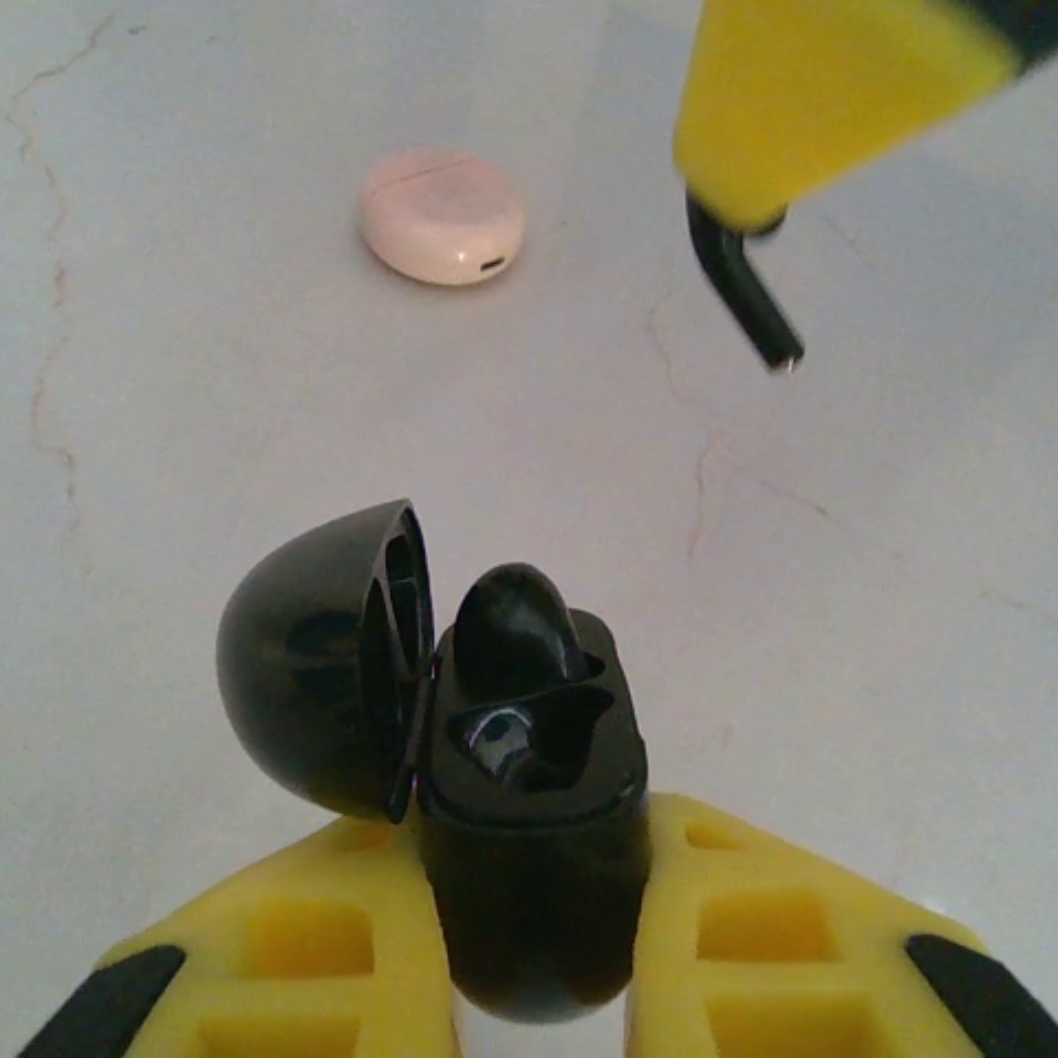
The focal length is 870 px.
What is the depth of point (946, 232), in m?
0.334
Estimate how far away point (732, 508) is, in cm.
23.0
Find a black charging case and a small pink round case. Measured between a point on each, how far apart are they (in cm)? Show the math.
Black charging case: pixel (527, 761), depth: about 7.8 cm
Small pink round case: pixel (446, 214), depth: about 24.7 cm
Gap across the image: about 11.2 cm
Depth gap = 24.7 - 7.8 = 16.9 cm
Distance = sqrt(gap across the image^2 + depth gap^2) = sqrt(11.2^2 + 16.9^2) = 20.3 cm
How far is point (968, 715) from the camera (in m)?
0.207
